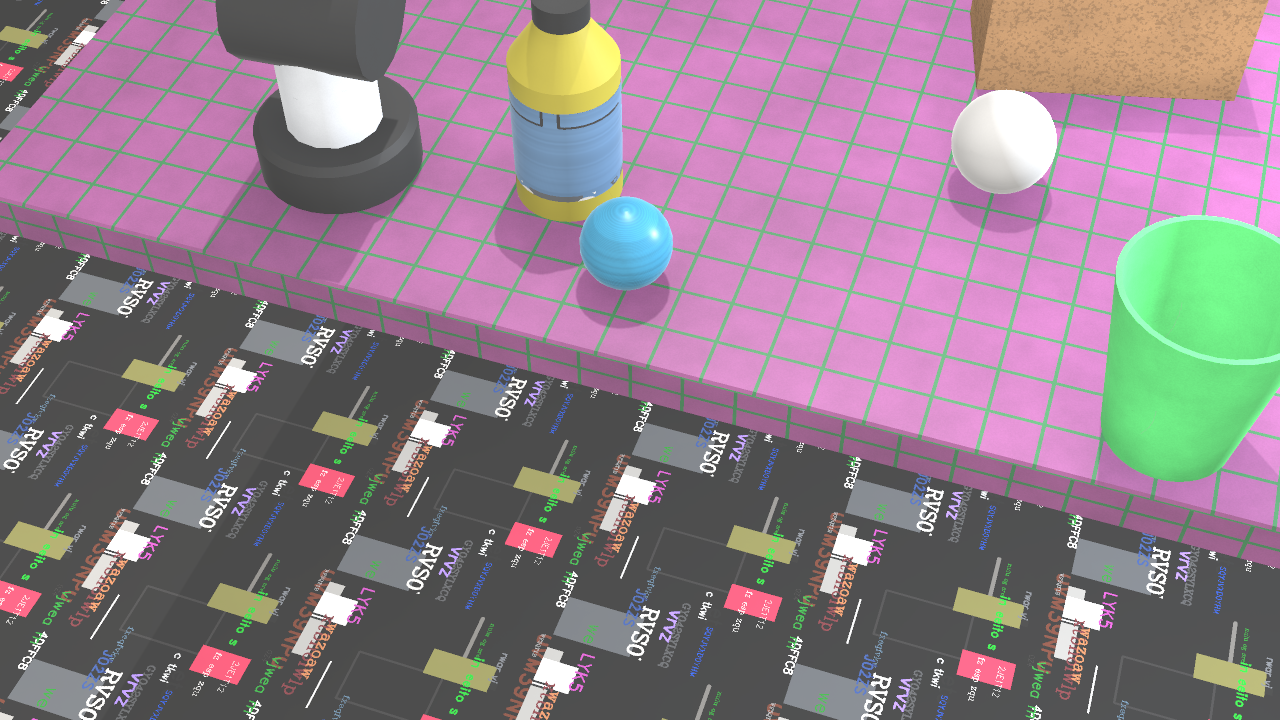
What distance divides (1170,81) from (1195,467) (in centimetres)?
28.6

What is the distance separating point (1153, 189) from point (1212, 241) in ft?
0.53

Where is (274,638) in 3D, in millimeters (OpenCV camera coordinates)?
(-323, 246, 1485)

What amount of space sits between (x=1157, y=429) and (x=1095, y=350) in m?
0.09

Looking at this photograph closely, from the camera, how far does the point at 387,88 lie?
3.108 feet

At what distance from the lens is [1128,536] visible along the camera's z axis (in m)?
1.55

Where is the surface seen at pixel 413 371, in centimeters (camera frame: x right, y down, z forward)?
(-22.7, 1.2, 168.6)

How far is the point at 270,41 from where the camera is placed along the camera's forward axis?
85.3 cm

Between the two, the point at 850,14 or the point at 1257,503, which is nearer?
the point at 1257,503

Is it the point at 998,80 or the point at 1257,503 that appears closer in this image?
the point at 1257,503

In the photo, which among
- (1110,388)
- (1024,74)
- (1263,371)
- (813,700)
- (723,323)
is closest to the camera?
(1263,371)

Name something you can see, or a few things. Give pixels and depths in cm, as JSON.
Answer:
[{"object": "ball", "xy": [1004, 141], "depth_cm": 89.7}]

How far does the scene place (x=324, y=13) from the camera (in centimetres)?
83.8

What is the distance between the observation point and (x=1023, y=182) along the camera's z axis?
912 millimetres

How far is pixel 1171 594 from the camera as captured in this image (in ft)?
4.95

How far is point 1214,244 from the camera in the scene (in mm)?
787

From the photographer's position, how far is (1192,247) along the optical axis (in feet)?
2.59

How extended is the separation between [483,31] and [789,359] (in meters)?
0.32
